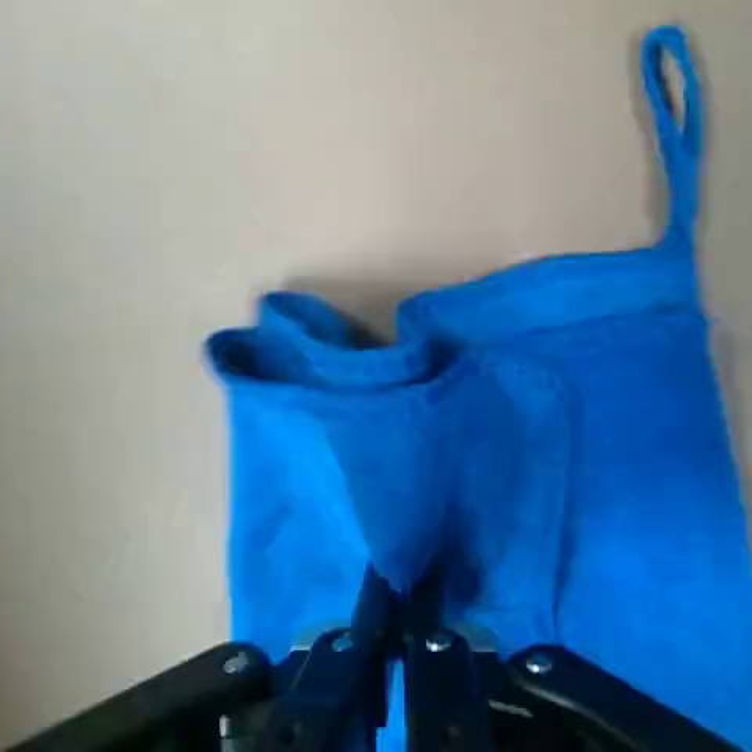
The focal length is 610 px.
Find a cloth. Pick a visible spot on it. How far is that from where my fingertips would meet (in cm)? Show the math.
Where the fingertips would meet: at (407, 591), depth ≈ 15.6 cm
Cloth: at (535, 437), depth ≈ 15.6 cm
Ahead = object depth - fingertip depth = 15.6 - 15.6 = 0.0 cm
Right of the fingertips ≈ 3.3 cm
Down from the fingertips ≈ -3.9 cm
Distance = √(ahead² + right² + down²) = √(0.0² + 3.3² + (-3.9)²) = 5.1 cm
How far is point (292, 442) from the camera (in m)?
0.160
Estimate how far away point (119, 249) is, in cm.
17.7
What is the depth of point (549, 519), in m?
0.159
